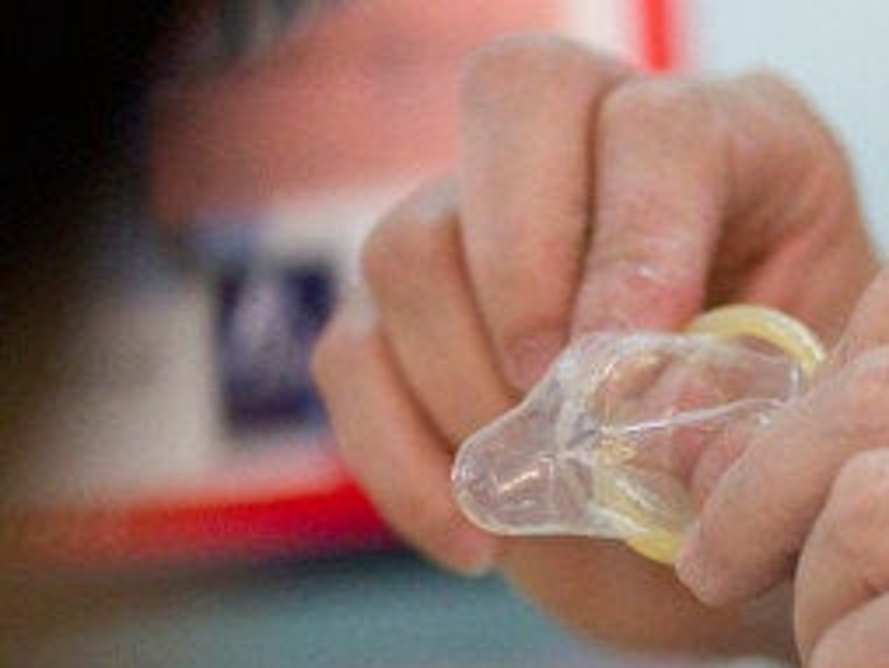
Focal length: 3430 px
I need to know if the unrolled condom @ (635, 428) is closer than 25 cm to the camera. no
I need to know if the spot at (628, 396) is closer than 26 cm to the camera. no
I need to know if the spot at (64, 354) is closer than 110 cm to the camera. yes
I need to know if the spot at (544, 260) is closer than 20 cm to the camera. no
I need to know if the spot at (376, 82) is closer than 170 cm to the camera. yes
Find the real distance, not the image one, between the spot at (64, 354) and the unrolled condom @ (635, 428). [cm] 24.6
